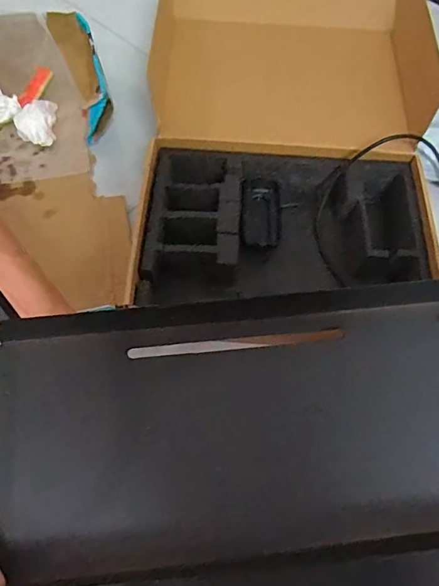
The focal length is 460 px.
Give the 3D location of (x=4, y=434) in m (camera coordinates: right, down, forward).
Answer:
(-0.115, 0.075, 0.244)

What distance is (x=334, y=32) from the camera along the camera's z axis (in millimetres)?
762

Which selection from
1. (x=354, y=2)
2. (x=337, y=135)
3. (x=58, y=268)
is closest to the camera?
(x=58, y=268)

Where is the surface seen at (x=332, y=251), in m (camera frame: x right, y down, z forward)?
(0.152, -0.056, 0.620)

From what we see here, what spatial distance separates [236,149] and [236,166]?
29mm

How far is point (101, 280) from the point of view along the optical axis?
1.984 feet

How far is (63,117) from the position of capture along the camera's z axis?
74.6 centimetres

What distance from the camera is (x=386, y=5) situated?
0.734 metres

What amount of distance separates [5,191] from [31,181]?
0.039 m

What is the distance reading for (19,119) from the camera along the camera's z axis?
702 millimetres

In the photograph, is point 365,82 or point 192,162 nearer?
point 192,162

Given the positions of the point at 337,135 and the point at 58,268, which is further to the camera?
the point at 337,135

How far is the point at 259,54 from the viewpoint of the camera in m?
0.745

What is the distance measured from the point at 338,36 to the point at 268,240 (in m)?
0.408

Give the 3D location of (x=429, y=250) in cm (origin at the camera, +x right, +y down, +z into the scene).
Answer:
(25.4, -5.2, 55.3)

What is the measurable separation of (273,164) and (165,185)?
0.494 ft

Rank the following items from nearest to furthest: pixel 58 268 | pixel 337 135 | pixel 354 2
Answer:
pixel 58 268 → pixel 337 135 → pixel 354 2

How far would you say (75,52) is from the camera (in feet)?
2.392

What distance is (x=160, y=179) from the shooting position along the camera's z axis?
61.0cm

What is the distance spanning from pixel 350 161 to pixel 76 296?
407 mm

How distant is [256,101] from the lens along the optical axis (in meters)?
0.699

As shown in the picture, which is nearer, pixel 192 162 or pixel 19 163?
pixel 192 162

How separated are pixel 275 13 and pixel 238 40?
0.095 m
